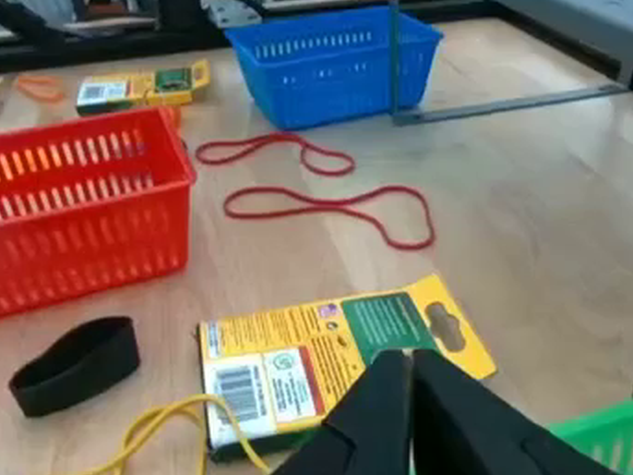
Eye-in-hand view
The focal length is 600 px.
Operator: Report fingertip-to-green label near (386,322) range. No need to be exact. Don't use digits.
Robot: six inches
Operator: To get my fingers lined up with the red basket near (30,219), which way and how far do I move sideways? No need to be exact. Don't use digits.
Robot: left: six inches
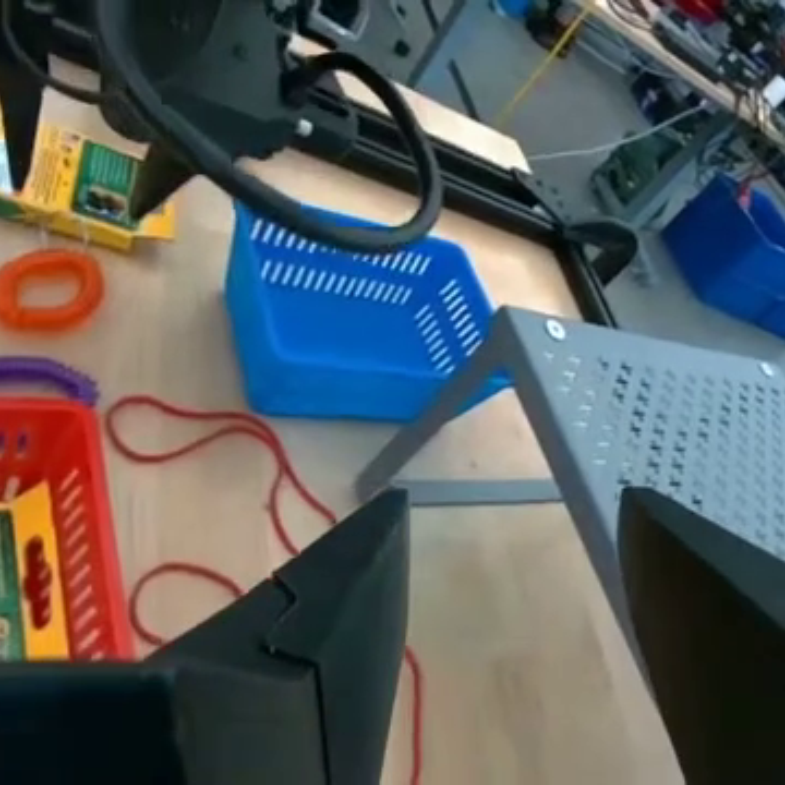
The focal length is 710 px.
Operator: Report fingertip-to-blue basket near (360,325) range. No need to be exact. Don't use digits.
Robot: thirteen inches
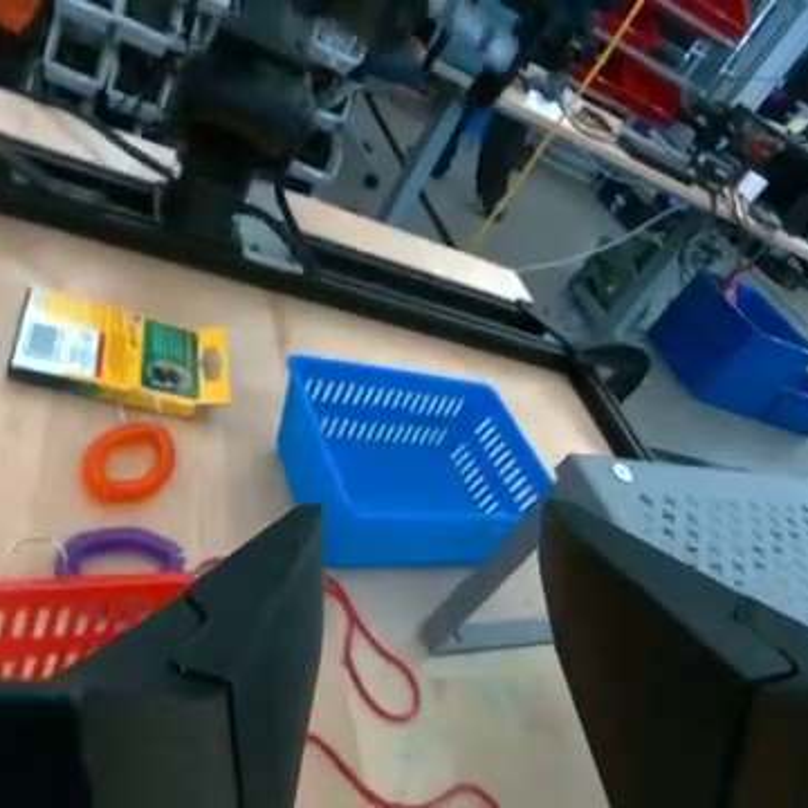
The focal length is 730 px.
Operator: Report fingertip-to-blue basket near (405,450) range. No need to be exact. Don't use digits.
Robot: fifteen inches
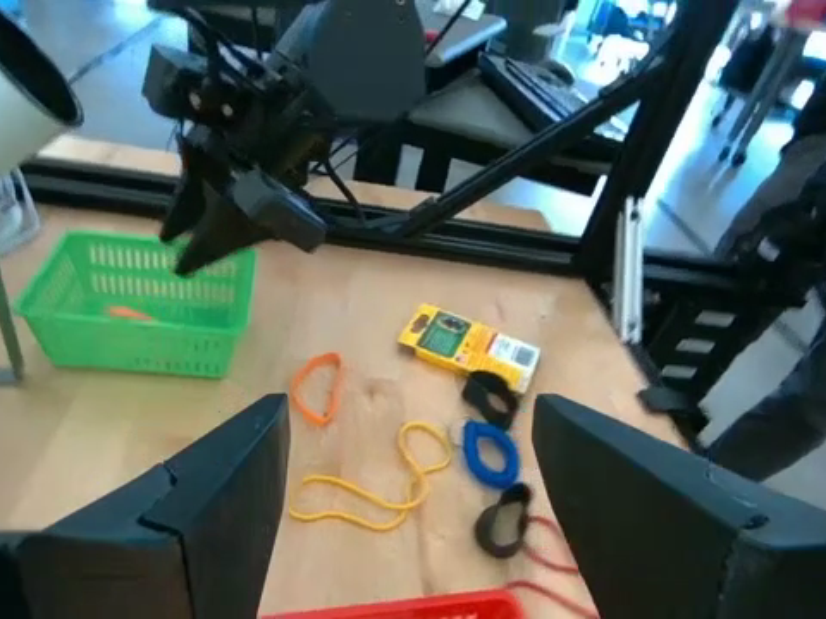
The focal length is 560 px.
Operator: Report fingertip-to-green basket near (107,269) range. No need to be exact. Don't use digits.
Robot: seventeen inches
